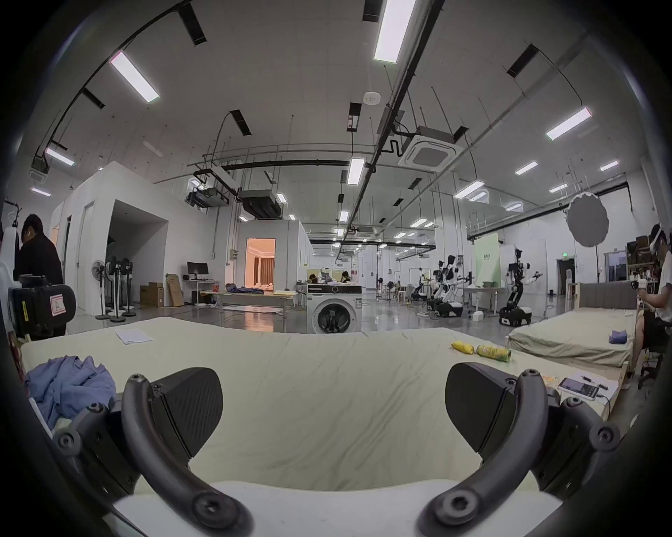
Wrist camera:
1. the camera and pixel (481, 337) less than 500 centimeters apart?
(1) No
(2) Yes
(2) Yes
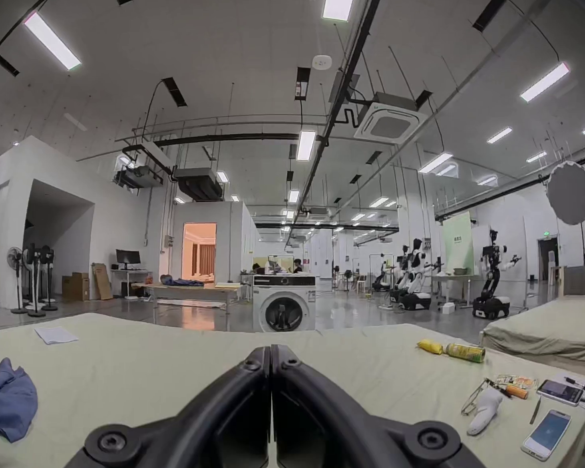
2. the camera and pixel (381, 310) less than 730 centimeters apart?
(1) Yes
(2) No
(1) Yes
